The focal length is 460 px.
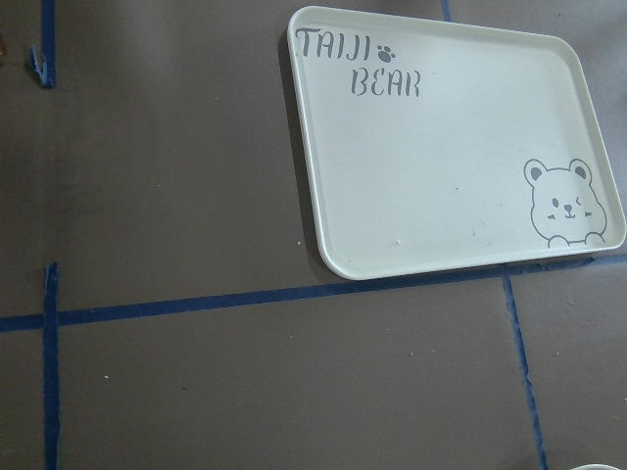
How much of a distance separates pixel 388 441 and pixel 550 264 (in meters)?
0.255

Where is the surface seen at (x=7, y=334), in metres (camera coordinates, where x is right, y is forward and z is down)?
(-0.202, 0.299, 0.064)

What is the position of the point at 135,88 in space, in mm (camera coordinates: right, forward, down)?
(-144, 367, -120)

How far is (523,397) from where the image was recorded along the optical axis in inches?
16.85

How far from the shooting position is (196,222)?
0.359m

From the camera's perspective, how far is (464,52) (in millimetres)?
504

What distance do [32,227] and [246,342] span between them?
0.172m

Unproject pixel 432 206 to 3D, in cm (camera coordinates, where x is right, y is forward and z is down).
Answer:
(11.5, 44.1, -3.1)

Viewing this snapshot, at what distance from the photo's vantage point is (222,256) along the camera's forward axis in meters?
0.360

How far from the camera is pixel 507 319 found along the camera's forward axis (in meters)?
0.443

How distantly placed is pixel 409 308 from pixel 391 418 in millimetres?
94

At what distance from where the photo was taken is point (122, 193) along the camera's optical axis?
0.345 m

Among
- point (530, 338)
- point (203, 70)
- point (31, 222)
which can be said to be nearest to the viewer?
point (31, 222)

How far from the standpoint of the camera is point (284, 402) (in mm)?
350

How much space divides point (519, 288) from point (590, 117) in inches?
9.74

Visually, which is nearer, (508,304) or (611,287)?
(508,304)

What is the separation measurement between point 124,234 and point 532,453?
0.404 meters

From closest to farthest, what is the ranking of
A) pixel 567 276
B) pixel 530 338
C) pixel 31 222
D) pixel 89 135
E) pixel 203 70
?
pixel 31 222 → pixel 89 135 → pixel 203 70 → pixel 530 338 → pixel 567 276

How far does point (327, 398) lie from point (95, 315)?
0.185 metres

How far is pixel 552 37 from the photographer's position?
550 millimetres

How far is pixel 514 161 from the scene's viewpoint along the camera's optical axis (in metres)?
0.492

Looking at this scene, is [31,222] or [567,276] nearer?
[31,222]
